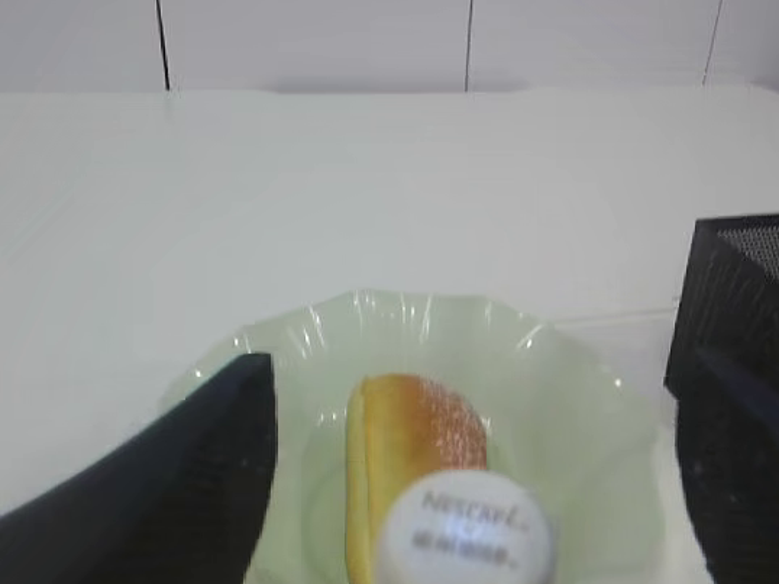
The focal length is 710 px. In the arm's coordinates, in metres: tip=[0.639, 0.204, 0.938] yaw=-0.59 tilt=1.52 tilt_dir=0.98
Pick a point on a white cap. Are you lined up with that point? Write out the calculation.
White cap: at (465, 528)
Spot straight below the gripper: (465, 492)
Offset right in the image ~ 0.001 m
Offset up in the image ~ -0.008 m
Image right, in the arm's axes = (cos(yaw), sin(yaw)) = (cos(-0.59), sin(-0.59)) = (0.831, -0.556)
Image up, in the arm's axes = (-sin(yaw), cos(yaw)) = (0.556, 0.831)
Move = offset right * image right + offset up * image up = 0.001 * (0.831, -0.556) + (-0.008) * (0.556, 0.831) = (-0.004, -0.007) m
Target = tip + move = (0.639, 0.204) + (-0.004, -0.007) = (0.635, 0.197) m
Length of the move = sqrt((-0.004)**2 + (-0.007)**2) = 0.008 m
Lined up (within 0.02 m)? 0.008 < 0.02, so yes
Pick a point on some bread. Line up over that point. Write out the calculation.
Bread: at (413, 429)
Spot straight below the gripper: (465, 492)
Offset right in the image ~ -0.012 m
Offset up in the image ~ 0.141 m
Image right, in the arm's axes = (cos(yaw), sin(yaw)) = (cos(-0.59), sin(-0.59)) = (0.831, -0.556)
Image up, in the arm's axes = (-sin(yaw), cos(yaw)) = (0.556, 0.831)
Move = offset right * image right + offset up * image up = -0.012 * (0.831, -0.556) + 0.141 * (0.556, 0.831) = (0.068, 0.124) m
Target = tip + move = (0.639, 0.204) + (0.068, 0.124) = (0.707, 0.328) m
Length of the move = sqrt(0.068**2 + 0.124**2) = 0.141 m
Lined up already (within 0.02 m)? 0.141 >= 0.02, so no
